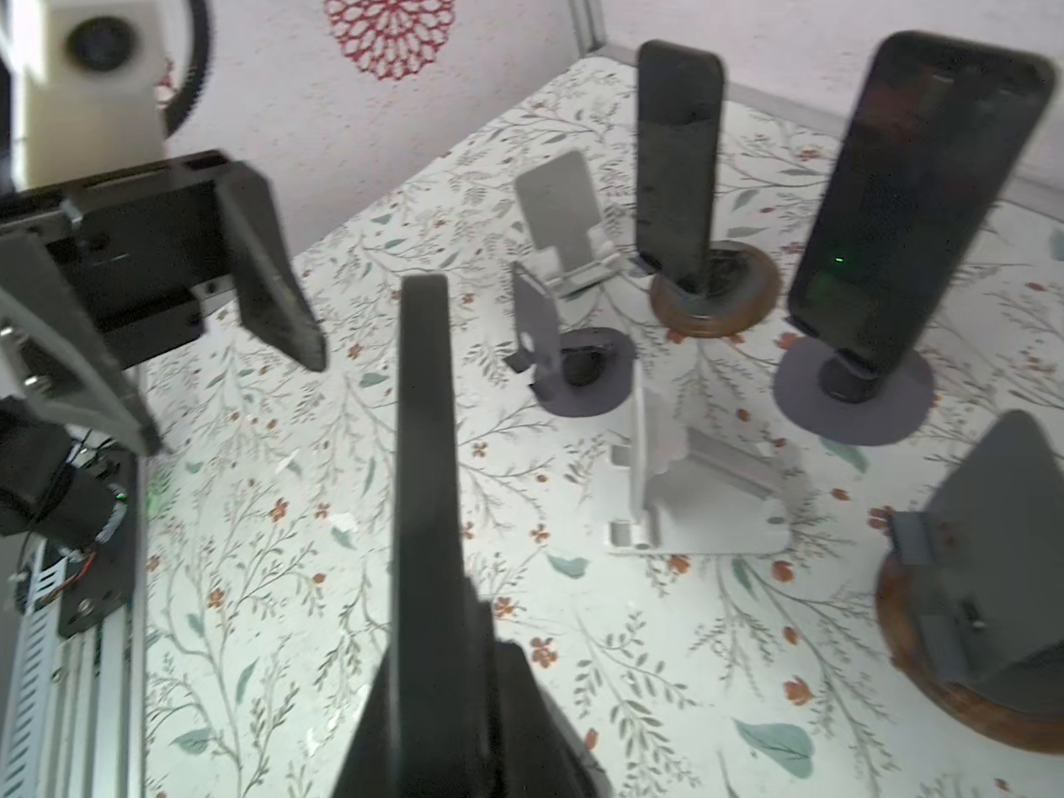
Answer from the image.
From one end to the other, the white folding stand at pixel (576, 259) is roughly 0.11 metres.
When the purple-grey stand at pixel (874, 421) and the phone at pixel (952, 98) are compared by camera distance, the farther is the purple-grey stand.
The true width of the white folding stand at pixel (576, 259) is 0.06 metres.
The camera sees the white folding stand at pixel (576, 259) at a depth of 0.50 metres.
